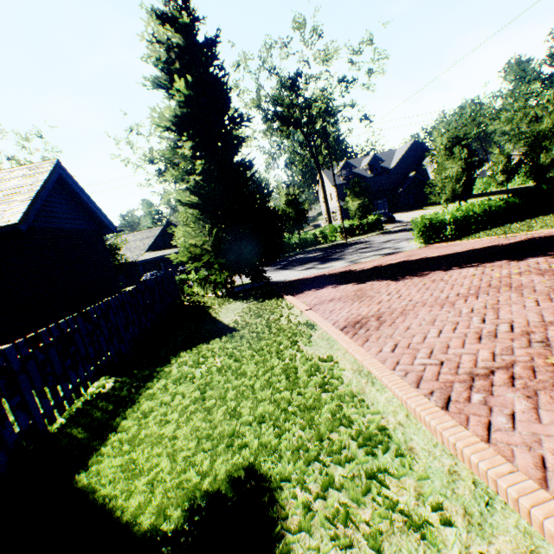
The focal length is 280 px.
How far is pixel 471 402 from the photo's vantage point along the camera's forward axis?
2.66 meters

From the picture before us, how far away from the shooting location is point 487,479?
76.8 inches

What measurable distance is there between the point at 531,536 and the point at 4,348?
513cm

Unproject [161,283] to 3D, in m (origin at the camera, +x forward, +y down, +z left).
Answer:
(9.47, 0.22, 3.95)

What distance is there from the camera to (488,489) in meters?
1.94

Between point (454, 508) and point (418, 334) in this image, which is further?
point (418, 334)

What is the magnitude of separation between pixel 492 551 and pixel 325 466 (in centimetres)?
110

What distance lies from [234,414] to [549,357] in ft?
11.6

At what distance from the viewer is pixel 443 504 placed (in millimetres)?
1899

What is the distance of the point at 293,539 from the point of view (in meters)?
1.78

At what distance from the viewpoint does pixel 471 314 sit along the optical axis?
4.57 metres

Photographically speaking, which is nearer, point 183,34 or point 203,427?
point 203,427

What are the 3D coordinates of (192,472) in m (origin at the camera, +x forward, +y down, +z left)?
(2.42, 1.71, 0.74)

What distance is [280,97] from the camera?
29.9 meters

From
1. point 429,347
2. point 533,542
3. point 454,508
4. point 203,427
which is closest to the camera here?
point 533,542

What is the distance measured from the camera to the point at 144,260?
36.6m

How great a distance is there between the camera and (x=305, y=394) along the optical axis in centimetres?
329

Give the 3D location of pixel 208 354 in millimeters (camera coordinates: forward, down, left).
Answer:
(5363, 1500, 1332)

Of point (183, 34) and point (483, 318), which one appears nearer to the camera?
point (483, 318)

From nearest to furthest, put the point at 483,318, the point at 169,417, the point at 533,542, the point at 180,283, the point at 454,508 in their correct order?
1. the point at 533,542
2. the point at 454,508
3. the point at 169,417
4. the point at 483,318
5. the point at 180,283

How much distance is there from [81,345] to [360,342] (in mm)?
4702

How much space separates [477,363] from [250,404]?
2704mm

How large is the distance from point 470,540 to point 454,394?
4.55ft
